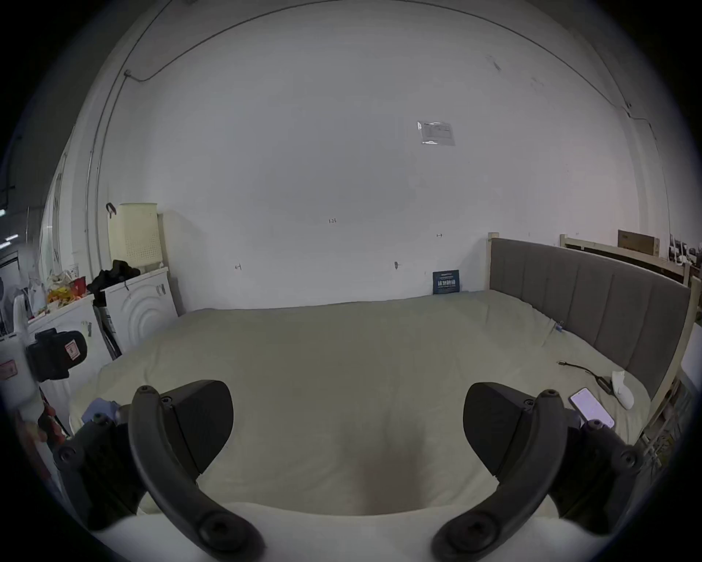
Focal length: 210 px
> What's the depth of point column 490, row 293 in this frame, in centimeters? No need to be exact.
About 99 centimeters from the camera.
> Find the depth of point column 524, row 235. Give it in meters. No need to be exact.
Its depth is about 1.08 meters.
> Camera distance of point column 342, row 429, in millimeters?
About 372 millimeters.
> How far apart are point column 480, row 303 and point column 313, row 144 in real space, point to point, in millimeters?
I get 1241 millimeters.
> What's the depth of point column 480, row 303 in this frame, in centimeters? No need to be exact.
It's about 88 centimeters away.
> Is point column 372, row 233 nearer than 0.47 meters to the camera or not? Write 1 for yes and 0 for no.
0
